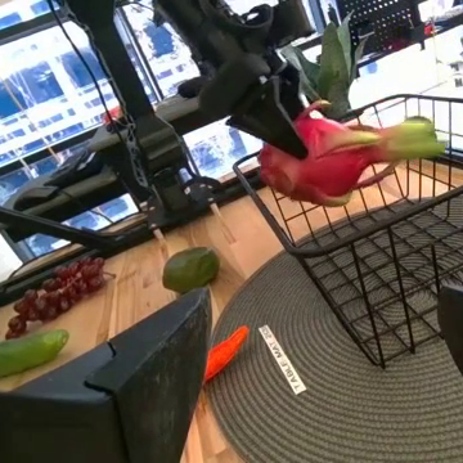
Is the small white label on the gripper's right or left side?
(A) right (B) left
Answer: B
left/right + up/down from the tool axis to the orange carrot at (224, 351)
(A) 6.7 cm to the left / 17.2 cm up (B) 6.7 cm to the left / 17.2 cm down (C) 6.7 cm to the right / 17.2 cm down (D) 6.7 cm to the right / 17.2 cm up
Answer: B
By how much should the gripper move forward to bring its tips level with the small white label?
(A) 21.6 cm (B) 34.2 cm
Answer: A
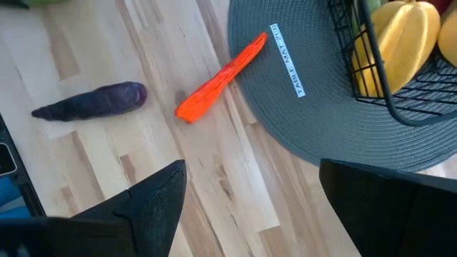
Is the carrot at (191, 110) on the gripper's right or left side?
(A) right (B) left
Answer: B
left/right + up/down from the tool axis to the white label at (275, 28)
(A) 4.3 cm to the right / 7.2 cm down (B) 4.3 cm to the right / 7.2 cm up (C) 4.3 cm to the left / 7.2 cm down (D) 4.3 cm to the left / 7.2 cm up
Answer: B
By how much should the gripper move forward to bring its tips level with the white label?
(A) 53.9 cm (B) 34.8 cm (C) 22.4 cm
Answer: C
